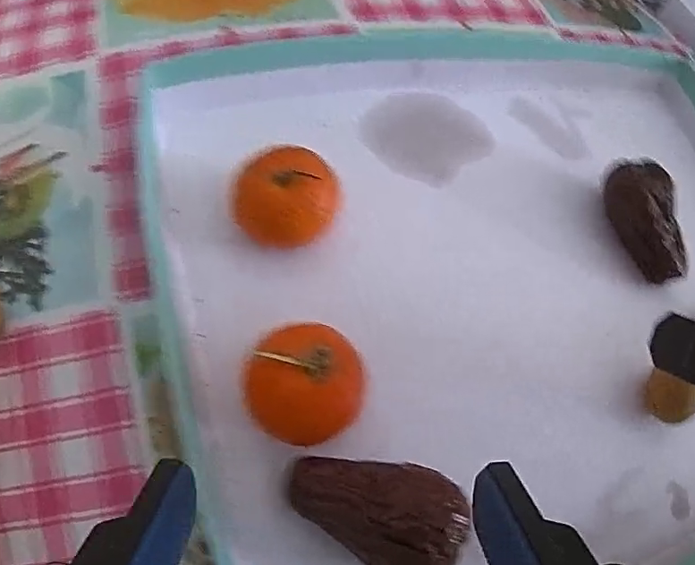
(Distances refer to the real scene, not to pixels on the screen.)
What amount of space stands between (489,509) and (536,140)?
0.630 feet

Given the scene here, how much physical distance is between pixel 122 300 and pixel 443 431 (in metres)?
0.120

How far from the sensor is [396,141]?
22.7cm

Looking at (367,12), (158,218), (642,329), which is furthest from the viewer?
(367,12)

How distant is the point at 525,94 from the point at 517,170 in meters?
0.052

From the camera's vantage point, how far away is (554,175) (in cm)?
23.6

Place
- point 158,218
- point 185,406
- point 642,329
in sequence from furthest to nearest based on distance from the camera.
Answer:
point 642,329
point 158,218
point 185,406

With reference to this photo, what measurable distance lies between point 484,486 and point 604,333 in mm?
130

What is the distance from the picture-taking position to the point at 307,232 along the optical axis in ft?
0.589

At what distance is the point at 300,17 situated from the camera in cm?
24.9

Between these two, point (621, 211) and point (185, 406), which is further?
point (621, 211)

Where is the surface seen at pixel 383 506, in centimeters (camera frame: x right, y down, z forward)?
(1.0, 6.0, 13.8)

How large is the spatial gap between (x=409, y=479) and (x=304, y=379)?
0.041m

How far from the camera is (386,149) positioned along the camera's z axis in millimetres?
224

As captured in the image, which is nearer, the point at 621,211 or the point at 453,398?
the point at 453,398

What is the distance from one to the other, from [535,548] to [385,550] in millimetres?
65

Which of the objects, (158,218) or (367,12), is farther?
(367,12)

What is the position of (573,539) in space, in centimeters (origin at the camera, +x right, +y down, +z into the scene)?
(3.9, 4.3, 8.1)

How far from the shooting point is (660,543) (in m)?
0.174

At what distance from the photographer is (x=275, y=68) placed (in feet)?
0.694

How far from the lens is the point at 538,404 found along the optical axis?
188 millimetres

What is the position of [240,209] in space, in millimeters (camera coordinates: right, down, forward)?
(-35, -24, 179)

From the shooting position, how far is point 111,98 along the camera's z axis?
21.5 centimetres
